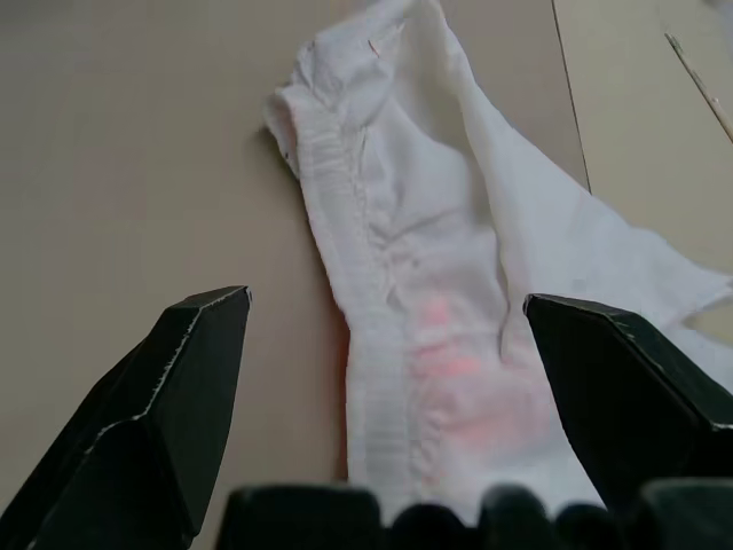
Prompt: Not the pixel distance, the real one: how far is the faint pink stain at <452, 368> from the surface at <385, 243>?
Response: roughly 6.5 centimeters

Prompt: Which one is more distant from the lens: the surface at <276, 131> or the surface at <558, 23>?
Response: the surface at <558, 23>

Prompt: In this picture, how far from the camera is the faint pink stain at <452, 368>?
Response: roughly 20.4 centimeters

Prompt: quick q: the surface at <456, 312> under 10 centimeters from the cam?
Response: no

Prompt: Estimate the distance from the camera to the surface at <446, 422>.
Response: roughly 19.4 centimeters

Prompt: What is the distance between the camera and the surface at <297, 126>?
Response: roughly 20.8 centimeters

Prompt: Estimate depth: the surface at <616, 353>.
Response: roughly 6.9 centimeters

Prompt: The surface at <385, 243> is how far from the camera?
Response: roughly 21.5 centimeters

